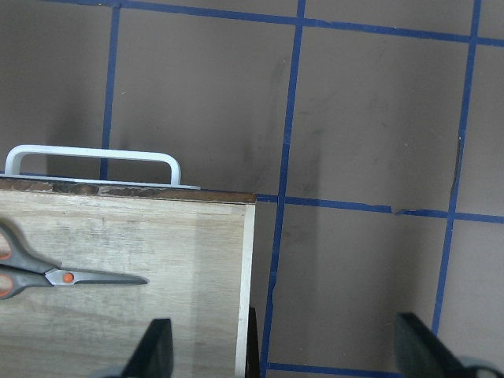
Shift the hand to face the white bar handle: how much over and up or down? Answer in meters. Leave out the unit. Count right and up as positive. (-0.238, 0.073)
